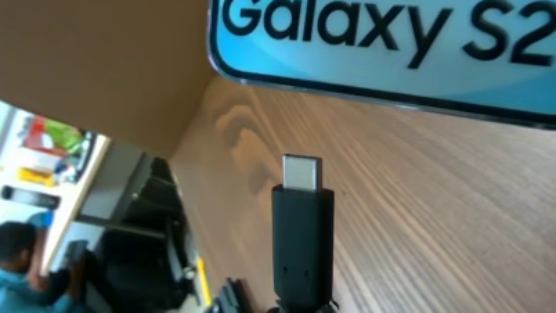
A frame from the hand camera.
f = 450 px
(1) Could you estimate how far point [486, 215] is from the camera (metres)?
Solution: 0.321 m, roughly.
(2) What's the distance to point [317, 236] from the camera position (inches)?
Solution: The depth is 3.2 in.
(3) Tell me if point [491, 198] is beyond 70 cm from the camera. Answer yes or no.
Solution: no
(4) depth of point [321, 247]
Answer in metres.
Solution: That's 0.082 m.
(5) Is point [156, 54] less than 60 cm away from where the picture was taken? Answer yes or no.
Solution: no
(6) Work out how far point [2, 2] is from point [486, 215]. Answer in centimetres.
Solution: I'd say 70.9 cm.
